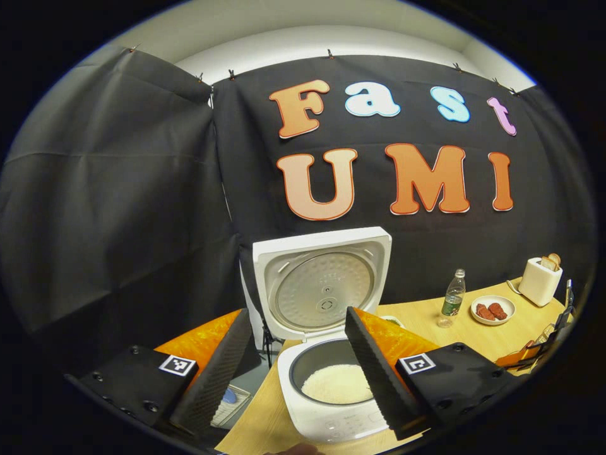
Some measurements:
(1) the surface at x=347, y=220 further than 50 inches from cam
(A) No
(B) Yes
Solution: A
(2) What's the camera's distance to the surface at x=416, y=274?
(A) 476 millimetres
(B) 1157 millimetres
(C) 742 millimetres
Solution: C
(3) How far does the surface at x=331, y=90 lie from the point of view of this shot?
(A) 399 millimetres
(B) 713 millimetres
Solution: B
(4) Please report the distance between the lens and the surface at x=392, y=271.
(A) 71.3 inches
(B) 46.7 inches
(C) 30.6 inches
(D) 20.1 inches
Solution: C
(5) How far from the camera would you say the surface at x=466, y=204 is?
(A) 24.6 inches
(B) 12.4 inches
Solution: A
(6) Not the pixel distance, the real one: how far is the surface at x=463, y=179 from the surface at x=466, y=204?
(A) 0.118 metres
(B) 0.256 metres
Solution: A
